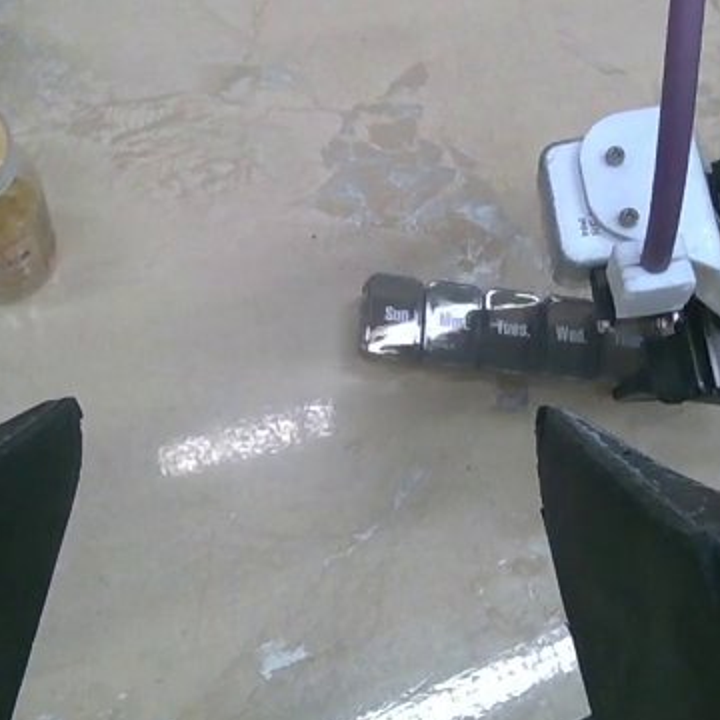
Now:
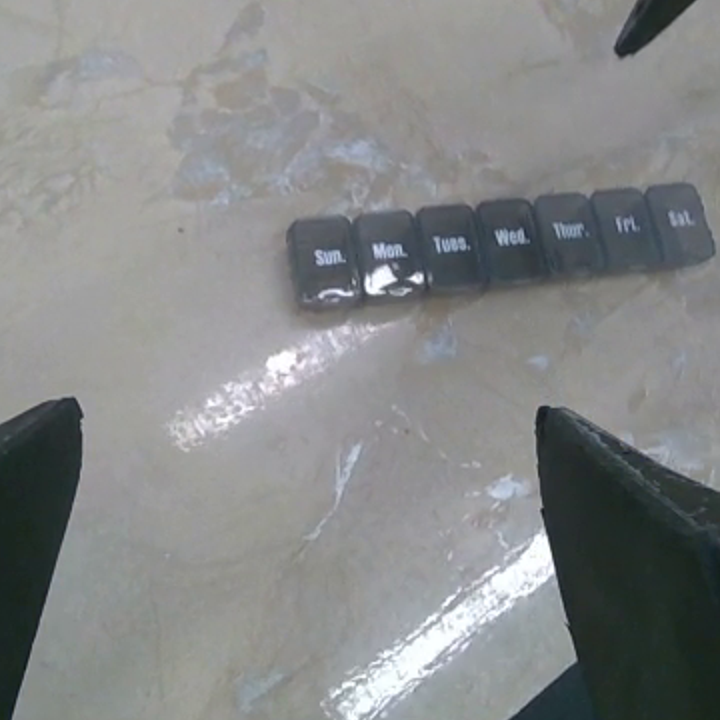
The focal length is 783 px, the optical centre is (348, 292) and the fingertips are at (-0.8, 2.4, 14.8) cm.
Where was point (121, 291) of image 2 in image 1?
[249, 274]
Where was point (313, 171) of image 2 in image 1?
[438, 219]
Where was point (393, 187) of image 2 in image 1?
[504, 252]
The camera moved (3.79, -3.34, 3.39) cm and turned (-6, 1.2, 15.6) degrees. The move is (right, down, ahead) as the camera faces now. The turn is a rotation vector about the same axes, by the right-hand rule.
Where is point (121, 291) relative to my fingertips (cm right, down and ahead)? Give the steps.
Same point in image 1: (249, 274)
Lens distortion: small
Corrected for the turn = (249, 274) rotated by (6, -1.2, -15.6) degrees = (219, 222)
Parallax in x = 219 - 121 = 98 px
Pixels from centre = 219 - 348 = -129 px
Depth = (focal length * move right - pixels from centre * move ahead) / parallax = (783 * 3.79 - (-129) * 3.39) / 98 = (2967.57 - (-437.31)) / 98 = 3404.88 / 98 = 34.7 cm
Right of the camera = (x - centre x) * depth / focal length = (121 - 348) * 34.7 / 783 = -10.1 cm
Down from the camera = (y - centre y) * depth / focal length = (291 - 292) * 34.7 / 783 = 0.0 cm
Offset = (right, down, depth) - fingertips = (-10.1, 0.0, 34.7) - (-0.8, 2.4, 14.8) = (-9.3, -2.4, 19.9) cm
If I closed now, would that point be between the fingertips? no
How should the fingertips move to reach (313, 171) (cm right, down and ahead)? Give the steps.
Same point in image 1: (438, 219)
Lens distortion: small
Corrected for the turn = (438, 219) rotated by (6, -1.2, -15.6) degrees = (389, 117)
Parallax in x = 389 - 313 = 76 px
Pixels from centre = 389 - 348 = 41 px
Depth = (focal length * move right - pixels from centre * move ahead) / parallax = (783 * 3.79 - 41 * 3.39) / 76 = (2967.57 - 138.99) / 76 = 2828.58 / 76 = 37.2 cm
Right of the camera = (x - centre x) * depth / focal length = (313 - 348) * 37.2 / 783 = -1.7 cm
Down from the camera = (y - centre y) * depth / focal length = (171 - 292) * 37.2 / 783 = -5.7 cm
Offset = (right, down, depth) - fingertips = (-1.7, -5.7, 37.2) - (-0.8, 2.4, 14.8) = (-0.9, -8.1, 22.4) cm
If I closed now, would that point be between the fingertips? no
